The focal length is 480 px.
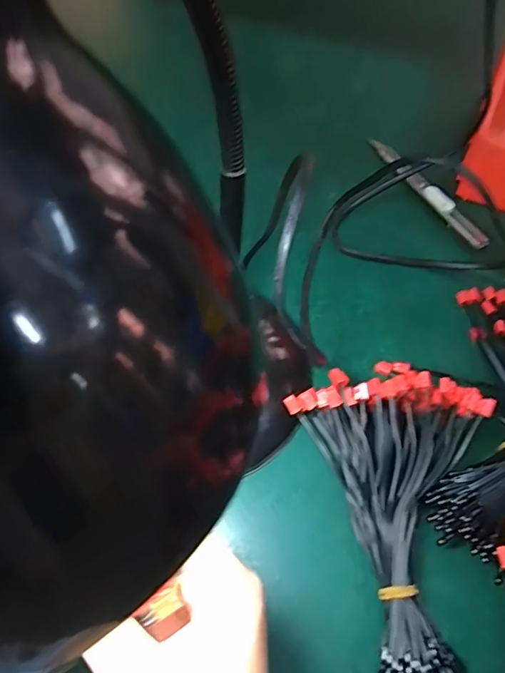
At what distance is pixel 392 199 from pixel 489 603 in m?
0.280

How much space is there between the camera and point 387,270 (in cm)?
35.5

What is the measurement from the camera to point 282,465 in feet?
0.941

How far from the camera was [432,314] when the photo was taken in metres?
0.340

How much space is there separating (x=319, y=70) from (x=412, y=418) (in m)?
0.361

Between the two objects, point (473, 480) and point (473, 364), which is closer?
point (473, 480)

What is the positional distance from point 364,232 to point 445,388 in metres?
0.144

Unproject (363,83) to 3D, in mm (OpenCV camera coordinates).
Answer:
(104, -237, 451)

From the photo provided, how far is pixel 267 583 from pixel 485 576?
116mm

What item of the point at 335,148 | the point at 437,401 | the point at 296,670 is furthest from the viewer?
the point at 335,148

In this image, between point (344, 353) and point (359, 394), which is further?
point (344, 353)

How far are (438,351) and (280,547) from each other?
0.540 ft

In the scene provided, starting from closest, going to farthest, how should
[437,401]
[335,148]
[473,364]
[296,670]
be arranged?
[296,670] < [437,401] < [473,364] < [335,148]

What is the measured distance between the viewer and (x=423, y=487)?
262 mm

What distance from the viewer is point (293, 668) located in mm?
241

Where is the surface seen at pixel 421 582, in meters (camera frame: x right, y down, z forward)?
(0.092, 0.134, 0.262)

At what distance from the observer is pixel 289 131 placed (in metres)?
0.427

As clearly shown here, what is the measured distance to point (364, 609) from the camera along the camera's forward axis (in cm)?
24.8

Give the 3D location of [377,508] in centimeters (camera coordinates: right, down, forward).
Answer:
(6.8, 9.4, 26.3)

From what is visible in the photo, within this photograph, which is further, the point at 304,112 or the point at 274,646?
the point at 304,112

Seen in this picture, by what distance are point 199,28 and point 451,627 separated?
0.291m

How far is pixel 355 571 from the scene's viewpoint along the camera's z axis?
257 millimetres

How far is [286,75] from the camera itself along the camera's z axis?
18.31 inches
